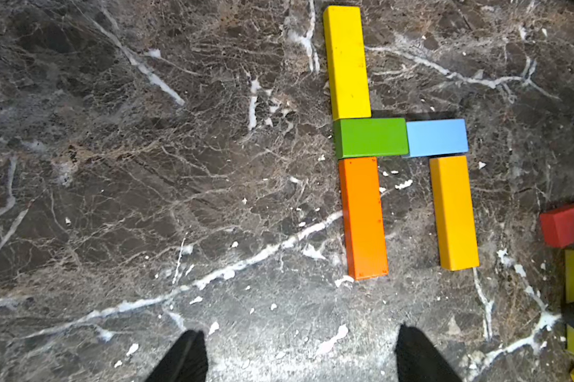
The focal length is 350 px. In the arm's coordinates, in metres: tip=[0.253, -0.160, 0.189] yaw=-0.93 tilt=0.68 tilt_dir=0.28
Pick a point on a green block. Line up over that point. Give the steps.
Green block: pixel (364, 137)
Going straight down, the gripper lands at: (232, 256)
Offset right in the picture ≈ 0.102 m
Offset up in the picture ≈ 0.087 m
Picture right, in the arm's axes = (cos(yaw), sin(yaw)) = (cos(-0.93), sin(-0.93)) = (0.598, -0.802)
Picture up, in the arm's axes = (-sin(yaw), cos(yaw)) = (0.802, 0.598)
Move = offset right × picture right + offset up × picture up = 0.102 × (0.598, -0.802) + 0.087 × (0.802, 0.598) = (0.131, -0.030) m
Goal = tip + move = (0.253, -0.160) + (0.131, -0.030) = (0.384, -0.190) m
Length of the move = √(0.131² + (-0.030)²) = 0.134 m
Lined up to begin with (within 0.02 m)? 0.134 ≥ 0.02, so no
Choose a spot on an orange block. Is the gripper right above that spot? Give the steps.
Orange block: pixel (358, 169)
Going straight down, the gripper lands at: (232, 256)
Offset right in the picture ≈ 0.096 m
Offset up in the picture ≈ 0.062 m
Picture right, in the arm's axes = (cos(yaw), sin(yaw)) = (cos(-0.93), sin(-0.93)) = (0.598, -0.802)
Picture up, in the arm's axes = (-sin(yaw), cos(yaw)) = (0.802, 0.598)
Move = offset right × picture right + offset up × picture up = 0.096 × (0.598, -0.802) + 0.062 × (0.802, 0.598) = (0.107, -0.040) m
Goal = tip + move = (0.253, -0.160) + (0.107, -0.040) = (0.360, -0.200) m
Length of the move = √(0.107² + (-0.040)²) = 0.114 m
Lined up (within 0.02 m)? 0.114 ≥ 0.02, so no
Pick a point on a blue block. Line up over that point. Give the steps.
Blue block: pixel (434, 139)
Going straight down, the gripper lands at: (232, 256)
Offset right in the picture ≈ 0.168 m
Offset up in the picture ≈ 0.088 m
Picture right, in the arm's axes = (cos(yaw), sin(yaw)) = (cos(-0.93), sin(-0.93)) = (0.598, -0.802)
Picture up, in the arm's axes = (-sin(yaw), cos(yaw)) = (0.802, 0.598)
Move = offset right × picture right + offset up × picture up = 0.168 × (0.598, -0.802) + 0.088 × (0.802, 0.598) = (0.171, -0.082) m
Goal = tip + move = (0.253, -0.160) + (0.171, -0.082) = (0.424, -0.242) m
Length of the move = √(0.171² + (-0.082)²) = 0.190 m
Lined up to begin with (within 0.02 m)? 0.190 ≥ 0.02, so no
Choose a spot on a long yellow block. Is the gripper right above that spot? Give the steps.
Long yellow block: pixel (344, 27)
Going straight down, the gripper lands at: (232, 256)
Offset right in the picture ≈ 0.086 m
Offset up in the picture ≈ 0.173 m
Picture right, in the arm's axes = (cos(yaw), sin(yaw)) = (cos(-0.93), sin(-0.93)) = (0.598, -0.802)
Picture up, in the arm's axes = (-sin(yaw), cos(yaw)) = (0.802, 0.598)
Move = offset right × picture right + offset up × picture up = 0.086 × (0.598, -0.802) + 0.173 × (0.802, 0.598) = (0.190, 0.034) m
Goal = tip + move = (0.253, -0.160) + (0.190, 0.034) = (0.443, -0.126) m
Length of the move = √(0.190² + 0.034²) = 0.193 m
Lined up (within 0.02 m)? 0.193 ≥ 0.02, so no
